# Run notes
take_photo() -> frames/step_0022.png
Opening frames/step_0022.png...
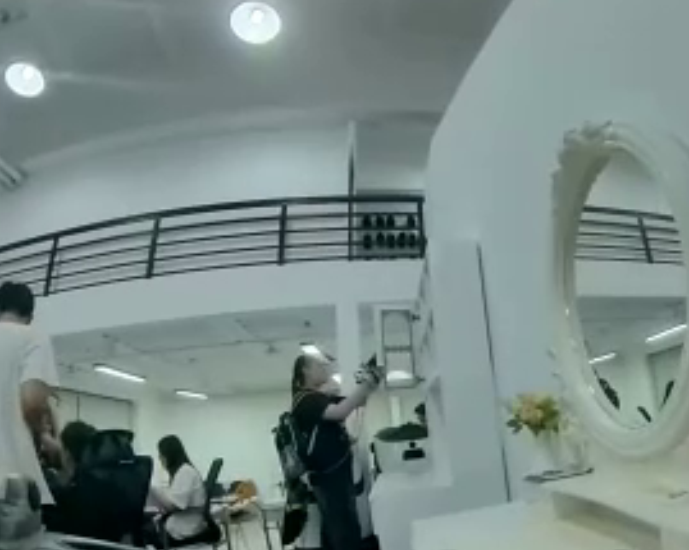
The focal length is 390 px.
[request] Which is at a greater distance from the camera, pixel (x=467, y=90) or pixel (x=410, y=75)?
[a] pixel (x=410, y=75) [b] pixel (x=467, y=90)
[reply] [a] pixel (x=410, y=75)
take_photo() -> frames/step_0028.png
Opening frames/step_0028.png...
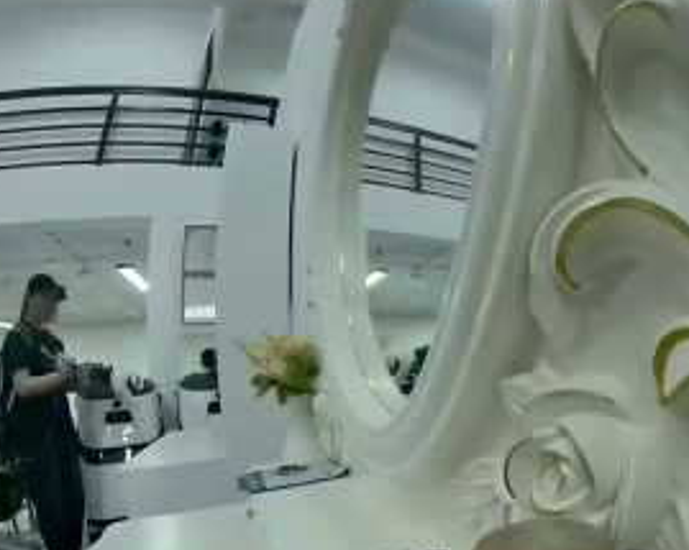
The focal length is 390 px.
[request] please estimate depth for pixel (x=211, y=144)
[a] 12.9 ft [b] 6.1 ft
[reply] [a] 12.9 ft
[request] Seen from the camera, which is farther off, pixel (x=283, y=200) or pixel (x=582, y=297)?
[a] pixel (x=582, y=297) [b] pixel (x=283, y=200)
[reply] [b] pixel (x=283, y=200)
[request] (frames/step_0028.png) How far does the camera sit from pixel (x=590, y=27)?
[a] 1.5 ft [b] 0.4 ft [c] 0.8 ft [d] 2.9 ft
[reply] [b] 0.4 ft
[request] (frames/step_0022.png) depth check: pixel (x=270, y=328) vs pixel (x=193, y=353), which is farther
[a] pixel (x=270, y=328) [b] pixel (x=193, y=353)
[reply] [b] pixel (x=193, y=353)
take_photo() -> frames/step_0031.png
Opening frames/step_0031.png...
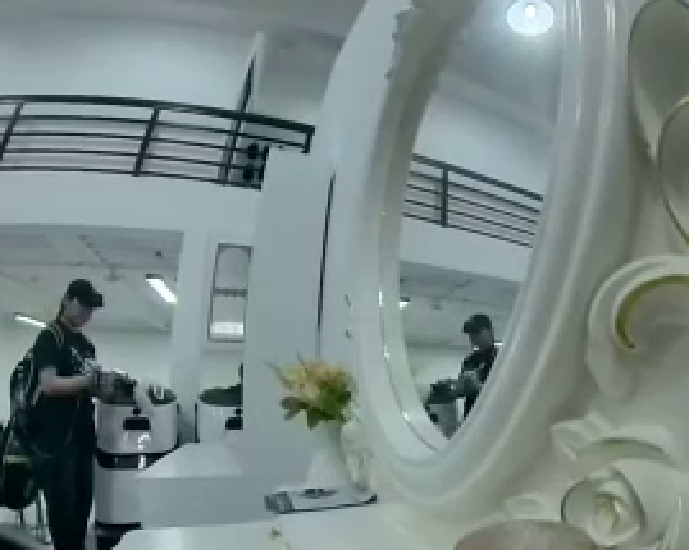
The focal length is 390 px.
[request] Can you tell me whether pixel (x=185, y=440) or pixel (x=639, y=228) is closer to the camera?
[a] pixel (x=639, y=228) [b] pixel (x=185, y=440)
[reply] [a] pixel (x=639, y=228)
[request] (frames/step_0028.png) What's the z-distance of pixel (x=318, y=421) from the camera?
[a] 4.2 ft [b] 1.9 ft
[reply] [b] 1.9 ft
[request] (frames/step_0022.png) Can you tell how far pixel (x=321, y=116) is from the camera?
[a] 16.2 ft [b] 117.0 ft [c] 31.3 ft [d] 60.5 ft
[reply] [a] 16.2 ft
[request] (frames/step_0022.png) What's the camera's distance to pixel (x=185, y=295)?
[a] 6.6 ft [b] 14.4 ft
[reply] [b] 14.4 ft
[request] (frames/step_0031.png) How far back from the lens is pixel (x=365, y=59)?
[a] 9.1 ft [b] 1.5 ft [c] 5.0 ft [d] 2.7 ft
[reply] [c] 5.0 ft
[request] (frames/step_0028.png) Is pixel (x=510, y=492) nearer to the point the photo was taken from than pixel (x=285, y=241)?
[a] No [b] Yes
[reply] [b] Yes
